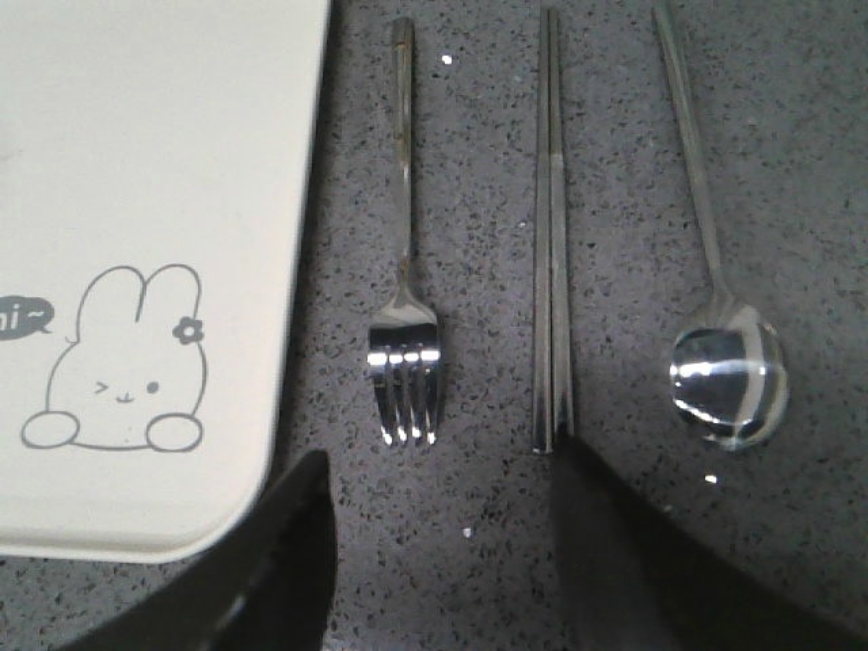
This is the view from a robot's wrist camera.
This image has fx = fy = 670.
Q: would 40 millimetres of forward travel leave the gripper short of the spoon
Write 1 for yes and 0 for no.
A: 1
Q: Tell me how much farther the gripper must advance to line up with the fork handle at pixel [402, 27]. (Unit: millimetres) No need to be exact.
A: 217 millimetres
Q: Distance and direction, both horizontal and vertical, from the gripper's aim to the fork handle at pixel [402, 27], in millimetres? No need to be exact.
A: 17 millimetres left / 83 millimetres up
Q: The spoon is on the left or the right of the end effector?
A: right
